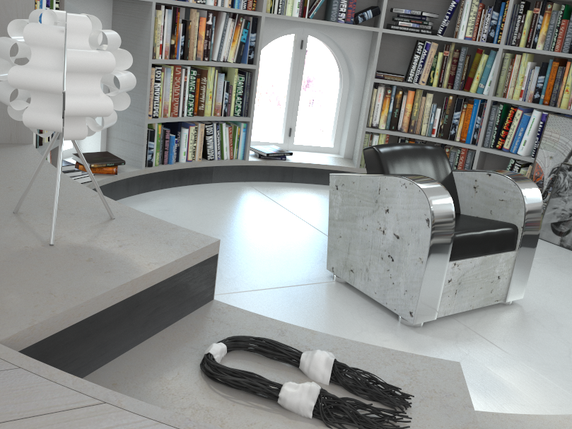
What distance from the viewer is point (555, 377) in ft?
8.54

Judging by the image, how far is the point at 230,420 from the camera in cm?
121

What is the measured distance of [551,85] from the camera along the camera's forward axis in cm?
452

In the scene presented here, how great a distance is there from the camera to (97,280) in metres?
1.32

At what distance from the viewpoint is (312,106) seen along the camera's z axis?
32396mm

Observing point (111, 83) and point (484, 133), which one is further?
point (484, 133)

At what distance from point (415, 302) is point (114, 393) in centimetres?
202

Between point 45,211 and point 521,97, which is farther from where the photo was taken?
point 521,97

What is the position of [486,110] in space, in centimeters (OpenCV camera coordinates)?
(152, -79, 476)

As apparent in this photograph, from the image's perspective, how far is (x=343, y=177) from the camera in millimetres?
3139

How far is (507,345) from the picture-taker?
2814 mm

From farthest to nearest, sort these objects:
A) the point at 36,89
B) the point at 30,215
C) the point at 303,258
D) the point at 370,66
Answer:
the point at 370,66
the point at 303,258
the point at 30,215
the point at 36,89

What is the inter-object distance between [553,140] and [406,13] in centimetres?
146

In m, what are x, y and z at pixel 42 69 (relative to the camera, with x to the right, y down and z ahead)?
(-0.53, -0.31, 1.35)

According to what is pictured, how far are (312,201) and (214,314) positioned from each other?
306 cm

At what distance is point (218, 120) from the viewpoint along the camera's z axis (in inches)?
181

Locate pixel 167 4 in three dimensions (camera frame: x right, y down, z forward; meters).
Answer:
(-0.83, -1.48, 4.39)

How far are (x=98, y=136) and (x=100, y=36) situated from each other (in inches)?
112

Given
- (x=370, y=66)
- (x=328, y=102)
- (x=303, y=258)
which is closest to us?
(x=303, y=258)

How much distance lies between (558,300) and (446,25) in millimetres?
2336

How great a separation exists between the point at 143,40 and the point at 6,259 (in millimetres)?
2912

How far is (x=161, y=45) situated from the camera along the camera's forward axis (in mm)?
4110

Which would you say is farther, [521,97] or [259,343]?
[521,97]
